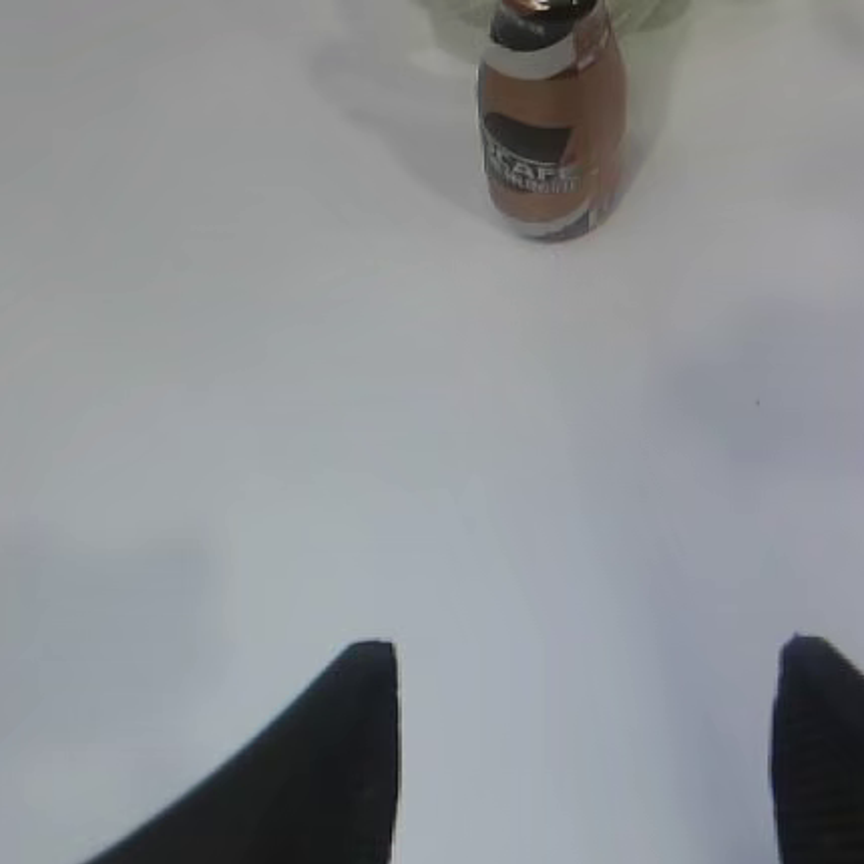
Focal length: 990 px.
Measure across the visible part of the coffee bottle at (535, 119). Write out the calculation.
True span ≈ 5.4 cm
Opposite edges: (481, 119), (623, 119)
Span in pixels = 623 − 481 = 142 px
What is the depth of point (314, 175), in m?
0.45
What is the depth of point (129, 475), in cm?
40.8
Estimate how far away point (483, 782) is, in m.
0.38
